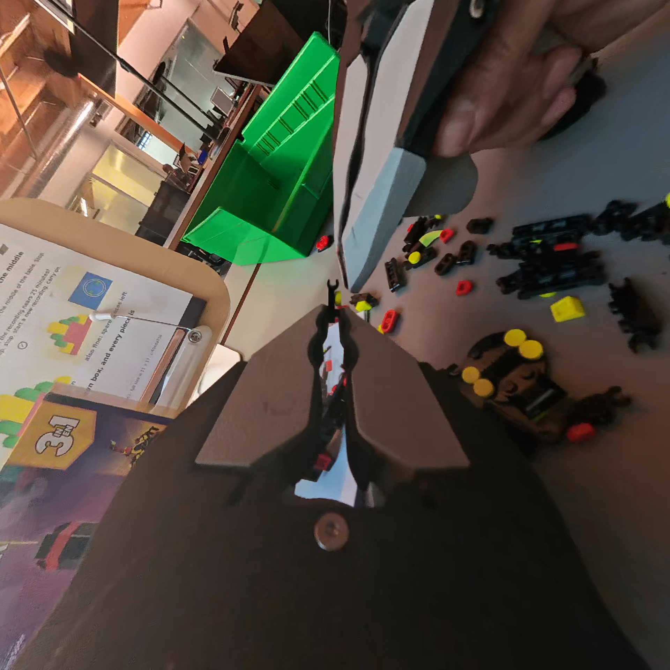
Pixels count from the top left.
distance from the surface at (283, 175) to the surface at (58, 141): 7041 mm
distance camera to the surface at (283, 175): 525 mm
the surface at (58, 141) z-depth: 4839 mm
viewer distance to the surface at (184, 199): 2352 mm
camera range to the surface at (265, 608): 41 mm
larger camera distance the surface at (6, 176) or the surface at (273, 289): The surface at (6, 176)
